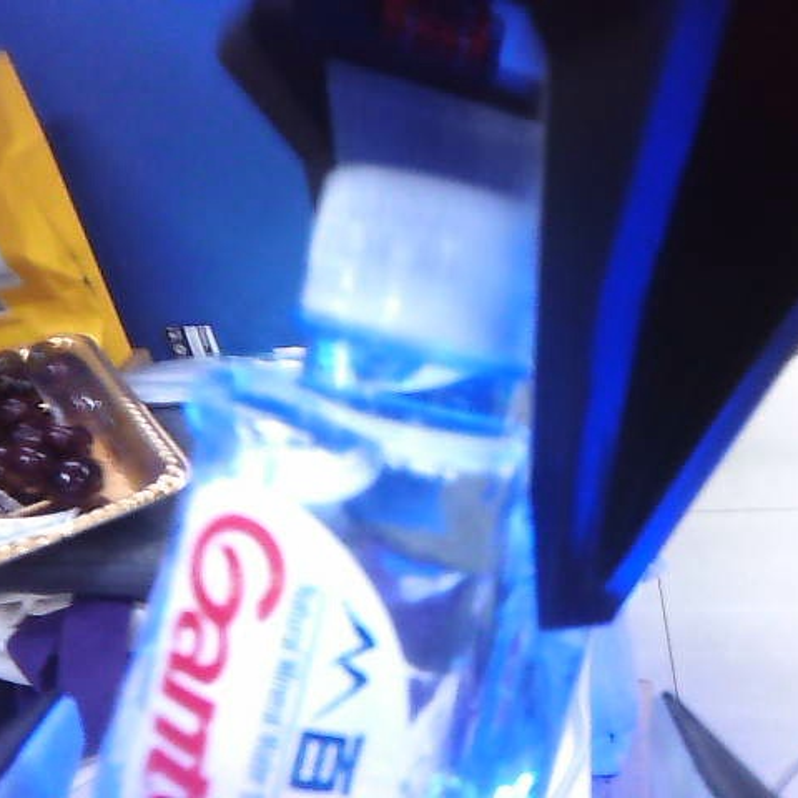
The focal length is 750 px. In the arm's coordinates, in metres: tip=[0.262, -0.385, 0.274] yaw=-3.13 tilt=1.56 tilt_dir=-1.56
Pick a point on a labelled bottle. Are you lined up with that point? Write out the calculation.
Labelled bottle: pixel (336, 600)
Where the gripper would land if it went straight down: (359, 703)
Error right in the picture ≈ 0.008 m (measured in the arm's xy plane; from this camera angle, the point appears left of the landing spot)
Error up in the picture ≈ -0.011 m (measured in the arm's xy plane; from this camera angle, the point appears above the landing spot)
Picture right, in the arm's axes = (cos(yaw), sin(yaw)) = (cos(-3.13), sin(-3.13)) = (-1.000, -0.012)
Picture up, in the arm's axes = (-sin(yaw), cos(yaw)) = (0.012, -1.000)
Move = error right × picture right + error up × picture up = 0.008 × (-1.000, -0.012) + (-0.011) × (0.012, -1.000) = (-0.008, 0.011) m
Target = tip + move = (0.262, -0.385) + (-0.008, 0.011) = (0.254, -0.374) m
Length of the move = √((-0.008)² + 0.011²) = 0.014 m
Lined up (within 0.02 m)? 0.014 < 0.02, so yes
